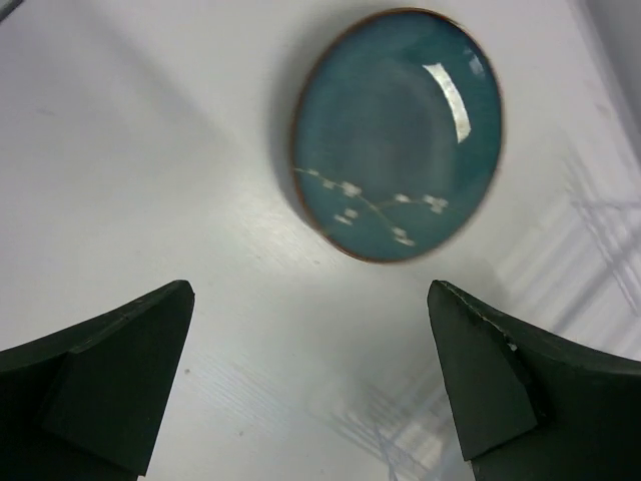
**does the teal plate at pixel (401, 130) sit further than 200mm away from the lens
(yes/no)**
yes

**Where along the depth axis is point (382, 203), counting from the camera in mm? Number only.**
352

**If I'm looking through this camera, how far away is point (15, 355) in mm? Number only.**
79

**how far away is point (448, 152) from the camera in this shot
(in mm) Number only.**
365

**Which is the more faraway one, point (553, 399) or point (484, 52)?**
point (484, 52)

